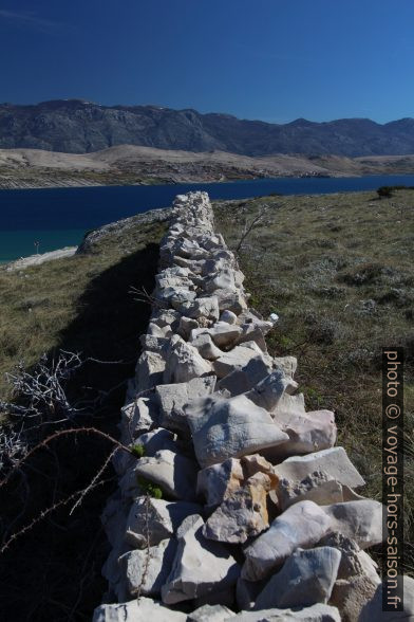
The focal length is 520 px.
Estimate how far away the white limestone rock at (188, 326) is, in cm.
566.4
